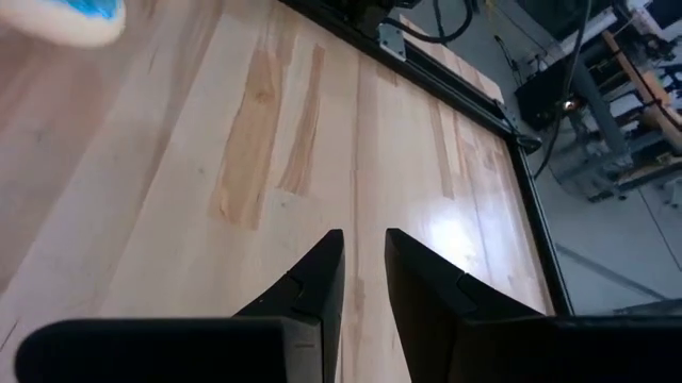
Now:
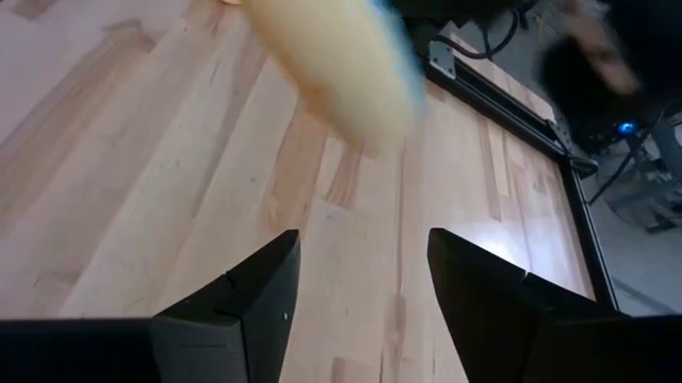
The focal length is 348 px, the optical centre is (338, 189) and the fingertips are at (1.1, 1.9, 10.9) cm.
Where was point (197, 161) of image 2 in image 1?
[138, 154]
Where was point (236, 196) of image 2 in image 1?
[183, 188]
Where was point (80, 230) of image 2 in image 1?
[6, 234]
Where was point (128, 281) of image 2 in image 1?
[67, 284]
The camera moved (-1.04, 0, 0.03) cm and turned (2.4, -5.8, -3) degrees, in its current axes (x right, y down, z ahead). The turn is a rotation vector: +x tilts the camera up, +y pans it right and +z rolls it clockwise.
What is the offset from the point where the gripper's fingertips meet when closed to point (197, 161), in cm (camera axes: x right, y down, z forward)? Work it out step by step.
Same point in image 1: (138, 154)
Lens distortion: small, but the shift is too small to rely on once the turn is undone
Depth by eye ≈ 27.8 cm
Right of the camera ≈ -11.4 cm
Down from the camera ≈ -2.3 cm
Offset = (right, down, depth) − fingertips = (-11.4, -2.3, 27.8) − (1.1, 1.9, 10.9) = (-12.5, -4.2, 16.9) cm
Between the fingers? no
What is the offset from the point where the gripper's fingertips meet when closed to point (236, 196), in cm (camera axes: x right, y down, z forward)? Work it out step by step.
Same point in image 1: (183, 188)
Lens distortion: small
Without the rotation = (183, 188) rotated by (-2.4, 5.8, 3) degrees = (223, 195)
Parallax in x = 223 − 236 = -13 px
Pixels from centre = 223 − 338 = -115 px
Depth = (focal length × move right − pixels from centre × move ahead) / parallax = (348 × (-1.04) − (-115) × 0.03) / (-13) = (-361.92 − (-3.45)) / (-13) = -358.47 / (-13) = 27.6 cm
Right of the camera = (x − centre x) × depth / focal length = (236 − 338) × 27.6 / 348 = -8.1 cm
Down from the camera = (y − centre y) × depth / focal length = (196 − 189) × 27.6 / 348 = 0.6 cm
Offset = (right, down, depth) − fingertips = (-8.1, 0.6, 27.6) − (1.1, 1.9, 10.9) = (-9.2, -1.3, 16.7) cm
Between the fingers? no
